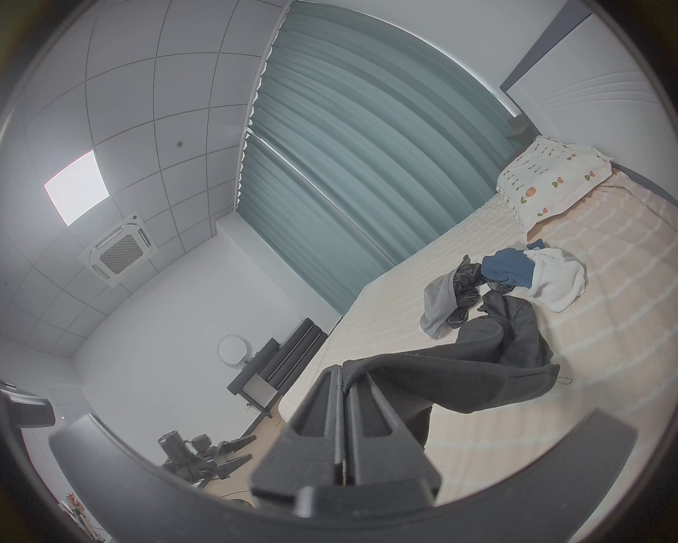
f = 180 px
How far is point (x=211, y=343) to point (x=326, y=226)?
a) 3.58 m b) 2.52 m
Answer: b) 2.52 m
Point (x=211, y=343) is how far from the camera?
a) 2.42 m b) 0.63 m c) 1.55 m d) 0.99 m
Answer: a) 2.42 m
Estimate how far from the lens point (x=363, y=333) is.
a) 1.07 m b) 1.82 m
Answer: a) 1.07 m
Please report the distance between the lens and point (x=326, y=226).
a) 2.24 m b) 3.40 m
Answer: a) 2.24 m
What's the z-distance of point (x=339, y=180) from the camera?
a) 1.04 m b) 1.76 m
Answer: b) 1.76 m
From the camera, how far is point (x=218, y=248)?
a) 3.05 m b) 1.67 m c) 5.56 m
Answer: a) 3.05 m
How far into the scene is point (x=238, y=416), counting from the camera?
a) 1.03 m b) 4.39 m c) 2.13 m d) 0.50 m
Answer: c) 2.13 m
